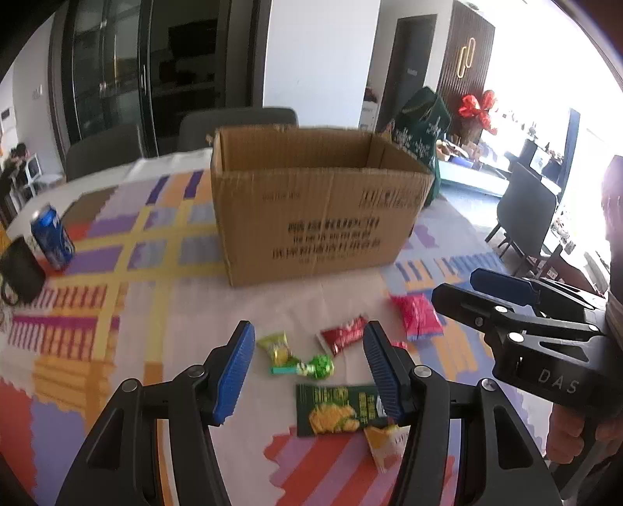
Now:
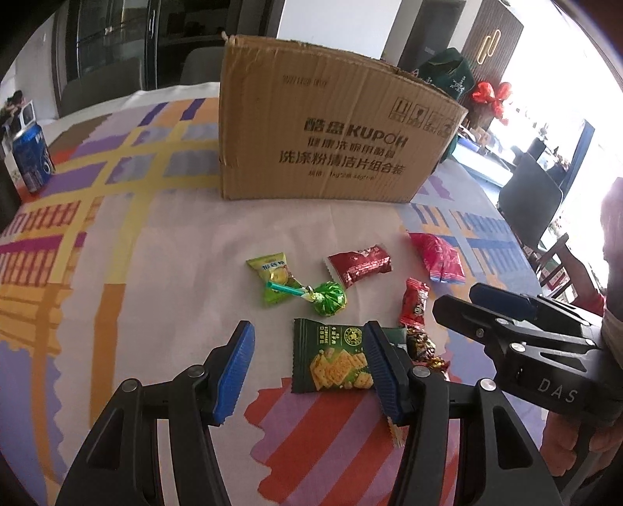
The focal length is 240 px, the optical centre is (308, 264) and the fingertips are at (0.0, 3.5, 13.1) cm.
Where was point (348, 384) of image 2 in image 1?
[338, 429]
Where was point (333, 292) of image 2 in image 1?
[322, 364]
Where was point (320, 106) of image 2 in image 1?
[298, 213]
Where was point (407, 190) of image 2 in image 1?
[389, 254]
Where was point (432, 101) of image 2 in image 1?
[397, 182]
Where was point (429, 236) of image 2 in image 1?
[407, 298]
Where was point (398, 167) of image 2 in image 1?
[375, 242]
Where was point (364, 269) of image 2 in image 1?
[348, 340]
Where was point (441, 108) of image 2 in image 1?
[407, 184]
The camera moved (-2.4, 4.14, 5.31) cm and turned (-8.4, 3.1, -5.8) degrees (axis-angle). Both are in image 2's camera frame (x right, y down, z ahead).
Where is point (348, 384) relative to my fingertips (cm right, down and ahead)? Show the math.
In image 1: (338, 429)
Lens distortion: noticeable, but triangulation still works here
Without the rotation = (338, 429) rotated by (8.4, -3.1, 5.8) degrees = (309, 383)
Shift in x = 309 - 348 = -39 px
Pixels from centre = 309 - 308 = 1 px
Depth = (focal length · move right - pixels from centre · move ahead) / shift = (240 · (-2.4) - 1 · 5.31) / (-39) = (-576 - 5.31) / (-39) = -581.31 / (-39) = 14.9 cm
Right of the camera ≈ 2.8 cm
Down from the camera ≈ 8.3 cm
Offset = (right, down, depth) - fingertips = (2.8, 8.3, 14.9) - (0.0, 3.5, 13.1) = (2.8, 4.8, 1.8) cm
Between the fingers? no
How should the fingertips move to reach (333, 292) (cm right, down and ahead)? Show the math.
In image 1: (322, 364)
Lens distortion: too large to triangulate
Depth by eye ≈ 16.6 cm
Right of the camera = (x - centre x) · depth / focal length = (333 - 308) · 16.6 / 240 = 1.7 cm
Down from the camera = (y - centre y) · depth / focal length = (292 - 264) · 16.6 / 240 = 1.9 cm
Offset = (right, down, depth) - fingertips = (1.7, 1.9, 16.6) - (0.0, 3.5, 13.1) = (1.7, -1.6, 3.5) cm
Between the fingers? no
